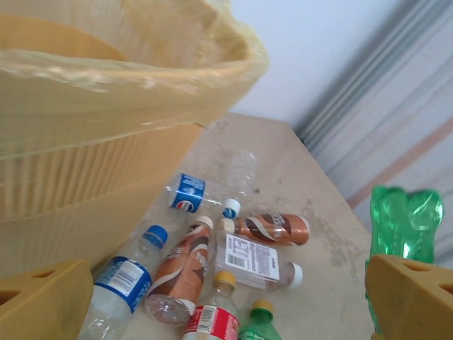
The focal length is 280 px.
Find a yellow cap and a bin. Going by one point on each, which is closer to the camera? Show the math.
Yellow cap: pixel (224, 275), depth ≈ 37.4 cm
Bin: pixel (112, 84), depth ≈ 10.6 cm
Comparison: 10.6 < 37.4
Answer: bin
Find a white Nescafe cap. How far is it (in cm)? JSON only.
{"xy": [296, 281], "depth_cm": 43.3}
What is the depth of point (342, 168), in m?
0.846
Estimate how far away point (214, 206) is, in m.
0.458
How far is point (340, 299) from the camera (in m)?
0.504
